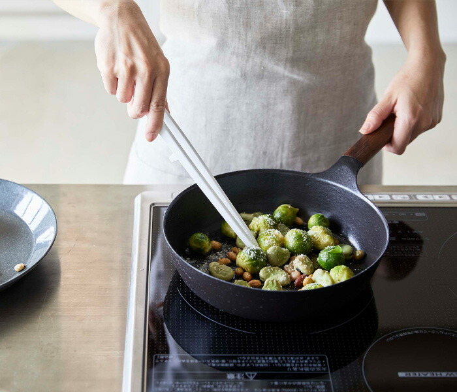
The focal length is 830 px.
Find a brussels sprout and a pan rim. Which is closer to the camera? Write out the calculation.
Brussels sprout: pixel (251, 259), depth ≈ 91.3 cm
Pan rim: pixel (291, 172), depth ≈ 100.8 cm
Depths: 91.3 < 100.8
Answer: brussels sprout
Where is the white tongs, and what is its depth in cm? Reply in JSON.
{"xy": [203, 178], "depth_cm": 91.8}
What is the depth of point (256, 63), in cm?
113.5
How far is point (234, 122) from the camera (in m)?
1.18
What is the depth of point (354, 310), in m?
0.88
